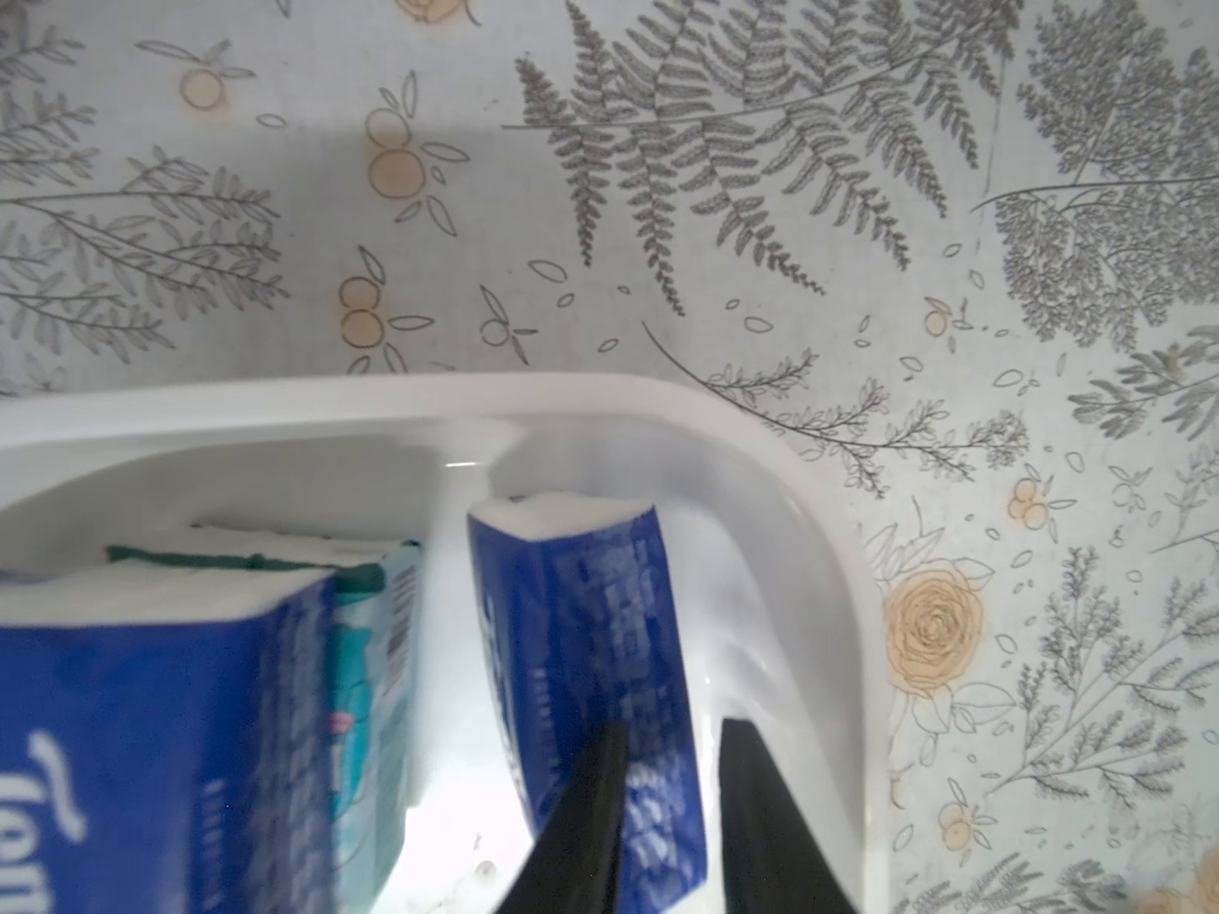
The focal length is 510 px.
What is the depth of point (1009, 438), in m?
0.168
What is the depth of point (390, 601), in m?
0.108
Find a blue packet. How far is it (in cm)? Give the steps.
Position in the image: (574, 595)
Opposite edges: (502, 718), (686, 689)
Span in the image = √((686 − 502)² + (718 − 689)²) = 186 px
True span ≈ 3.6 cm
Depth = focal length × true span ÷ span in the image = 510 × 3.6 ÷ 186 = 9.9 cm
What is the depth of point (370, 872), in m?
0.108
